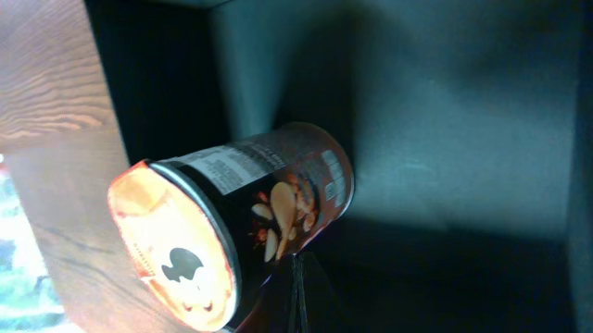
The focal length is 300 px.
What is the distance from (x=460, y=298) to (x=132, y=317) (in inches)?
19.20

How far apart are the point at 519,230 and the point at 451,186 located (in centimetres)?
3.4

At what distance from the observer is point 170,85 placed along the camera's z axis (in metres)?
0.182

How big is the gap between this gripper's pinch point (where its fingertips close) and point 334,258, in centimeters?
11.3

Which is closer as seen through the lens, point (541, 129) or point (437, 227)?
point (541, 129)

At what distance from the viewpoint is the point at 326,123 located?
6.94 inches

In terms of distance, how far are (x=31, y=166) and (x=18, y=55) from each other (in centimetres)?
21.4

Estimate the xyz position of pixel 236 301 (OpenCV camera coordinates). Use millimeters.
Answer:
(-20, 48, 106)

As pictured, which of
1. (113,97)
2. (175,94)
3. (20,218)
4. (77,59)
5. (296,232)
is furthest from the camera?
(20,218)

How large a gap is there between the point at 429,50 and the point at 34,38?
1.558ft

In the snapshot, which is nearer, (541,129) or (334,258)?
(541,129)

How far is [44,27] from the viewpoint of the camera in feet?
1.164

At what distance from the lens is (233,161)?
0.125 meters

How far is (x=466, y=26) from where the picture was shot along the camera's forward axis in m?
0.126

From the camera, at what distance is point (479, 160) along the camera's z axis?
0.137 metres

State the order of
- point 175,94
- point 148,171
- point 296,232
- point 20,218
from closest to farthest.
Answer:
point 148,171 < point 296,232 < point 175,94 < point 20,218

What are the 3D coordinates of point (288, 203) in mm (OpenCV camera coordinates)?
(-2, 17, 131)

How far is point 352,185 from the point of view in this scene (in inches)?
6.88

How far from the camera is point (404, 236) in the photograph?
0.552ft

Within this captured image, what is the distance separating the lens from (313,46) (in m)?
0.168

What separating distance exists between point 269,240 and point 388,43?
109mm

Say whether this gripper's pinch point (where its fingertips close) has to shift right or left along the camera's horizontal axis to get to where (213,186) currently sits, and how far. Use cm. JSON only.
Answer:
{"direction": "left", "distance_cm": 2.9}

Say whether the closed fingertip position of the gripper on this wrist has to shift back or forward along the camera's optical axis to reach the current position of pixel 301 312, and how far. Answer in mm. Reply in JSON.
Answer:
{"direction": "back", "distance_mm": 30}

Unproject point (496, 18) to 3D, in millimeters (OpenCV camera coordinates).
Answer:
(81, -59, 120)

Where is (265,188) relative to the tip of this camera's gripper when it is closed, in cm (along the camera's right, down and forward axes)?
(-1.2, -2.5, 3.0)

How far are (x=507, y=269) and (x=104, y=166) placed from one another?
1.342 feet
